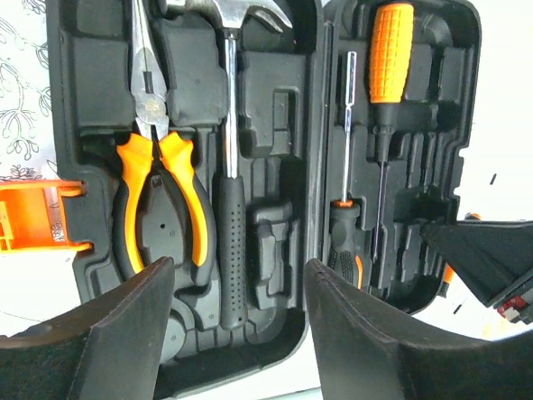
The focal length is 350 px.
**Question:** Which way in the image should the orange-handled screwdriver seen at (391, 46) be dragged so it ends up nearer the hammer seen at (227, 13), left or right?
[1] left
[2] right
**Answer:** 1

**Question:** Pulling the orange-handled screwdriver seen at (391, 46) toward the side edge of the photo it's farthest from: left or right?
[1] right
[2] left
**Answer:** 2

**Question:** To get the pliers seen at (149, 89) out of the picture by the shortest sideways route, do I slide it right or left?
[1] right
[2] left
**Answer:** 2

